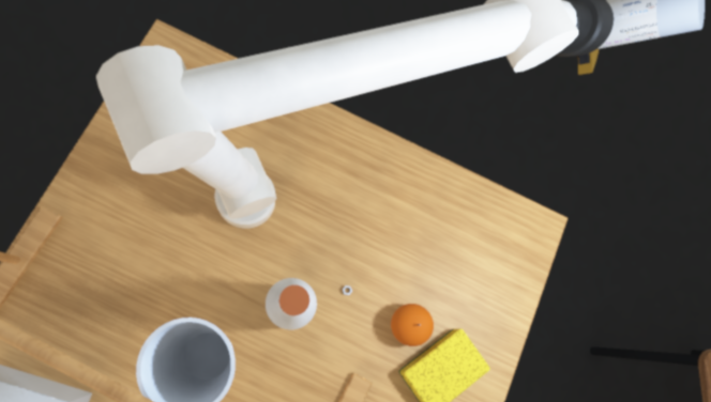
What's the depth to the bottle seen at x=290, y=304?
0.46 m
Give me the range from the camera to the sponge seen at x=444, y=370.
0.66 m
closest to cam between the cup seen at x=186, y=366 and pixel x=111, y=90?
pixel x=111, y=90
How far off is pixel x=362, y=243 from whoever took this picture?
0.72 m
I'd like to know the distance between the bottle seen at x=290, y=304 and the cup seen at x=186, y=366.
0.11 m
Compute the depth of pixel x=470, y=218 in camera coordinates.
0.76 m
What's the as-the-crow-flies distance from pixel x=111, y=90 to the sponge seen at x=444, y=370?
0.55 m
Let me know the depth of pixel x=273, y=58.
0.38 m
